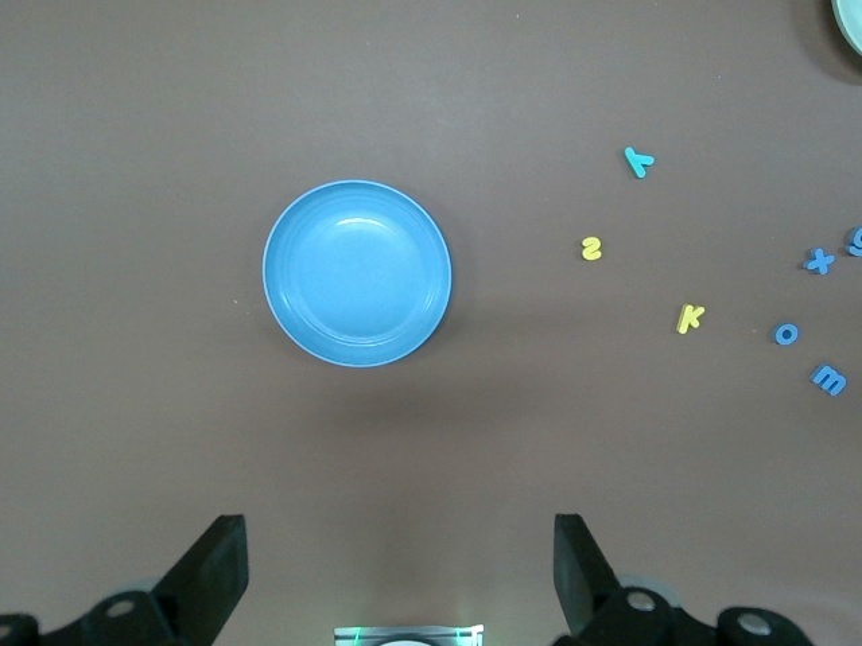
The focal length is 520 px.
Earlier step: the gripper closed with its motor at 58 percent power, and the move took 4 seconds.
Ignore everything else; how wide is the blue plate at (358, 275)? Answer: around 7.8 in
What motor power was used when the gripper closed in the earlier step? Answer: The motor was at 58 percent power.
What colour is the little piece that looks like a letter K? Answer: Yellow
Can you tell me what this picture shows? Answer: A plate and several small toy letters lie on a plain grey-brown surface, with black gripper parts at the bottom edge.
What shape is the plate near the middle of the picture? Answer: The plate is round.
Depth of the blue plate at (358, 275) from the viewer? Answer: around 22.2 in
